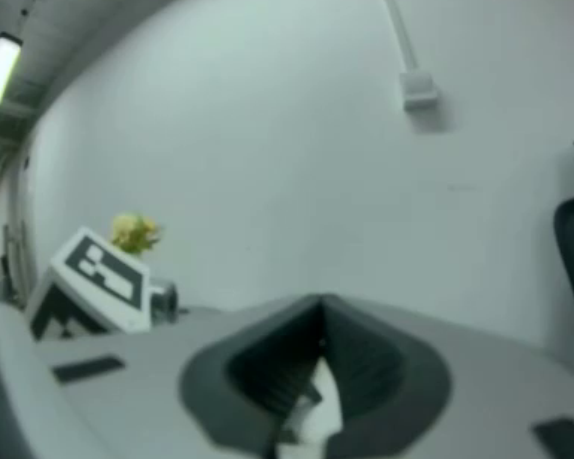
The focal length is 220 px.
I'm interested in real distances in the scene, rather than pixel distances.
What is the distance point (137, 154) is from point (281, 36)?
746 millimetres

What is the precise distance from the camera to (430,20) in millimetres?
395

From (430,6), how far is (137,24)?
60.69 inches

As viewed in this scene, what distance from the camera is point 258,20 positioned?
59.9 centimetres

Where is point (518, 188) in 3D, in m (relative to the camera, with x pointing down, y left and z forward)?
(-0.076, -0.571, 0.381)

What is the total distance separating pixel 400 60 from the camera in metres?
0.452

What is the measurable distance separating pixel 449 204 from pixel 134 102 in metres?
1.305

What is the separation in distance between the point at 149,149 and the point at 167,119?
14.5cm

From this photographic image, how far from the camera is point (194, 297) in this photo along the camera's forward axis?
0.774 m

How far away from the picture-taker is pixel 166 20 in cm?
79.0

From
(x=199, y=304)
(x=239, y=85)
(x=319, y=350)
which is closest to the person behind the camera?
(x=319, y=350)

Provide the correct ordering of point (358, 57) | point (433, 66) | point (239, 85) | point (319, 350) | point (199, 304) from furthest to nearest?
1. point (199, 304)
2. point (239, 85)
3. point (358, 57)
4. point (433, 66)
5. point (319, 350)

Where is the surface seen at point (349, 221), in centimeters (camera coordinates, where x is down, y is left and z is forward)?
(-1.8, -15.7, 55.3)

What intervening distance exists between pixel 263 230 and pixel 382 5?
2.621ft

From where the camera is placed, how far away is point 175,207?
777mm

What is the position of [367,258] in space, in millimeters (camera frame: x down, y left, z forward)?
(77, -199, 545)

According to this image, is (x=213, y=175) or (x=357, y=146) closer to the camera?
(x=357, y=146)

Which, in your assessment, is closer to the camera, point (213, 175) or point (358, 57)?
point (358, 57)

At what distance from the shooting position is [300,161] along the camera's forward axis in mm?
587

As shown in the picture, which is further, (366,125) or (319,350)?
(366,125)

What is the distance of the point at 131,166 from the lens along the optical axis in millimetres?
873

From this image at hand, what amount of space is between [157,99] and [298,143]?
2.291 feet

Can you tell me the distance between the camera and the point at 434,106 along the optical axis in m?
0.439
